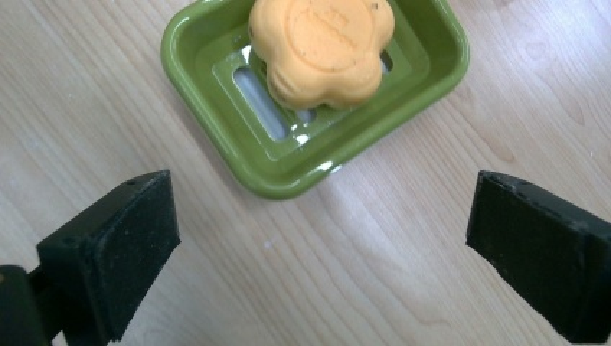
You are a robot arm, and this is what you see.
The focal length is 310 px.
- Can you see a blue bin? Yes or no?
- No.
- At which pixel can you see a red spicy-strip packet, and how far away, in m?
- No red spicy-strip packet in this image.
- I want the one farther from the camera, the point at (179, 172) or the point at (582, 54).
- The point at (582, 54).
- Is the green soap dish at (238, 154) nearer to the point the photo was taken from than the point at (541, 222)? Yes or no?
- No.
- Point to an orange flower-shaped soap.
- (322, 46)
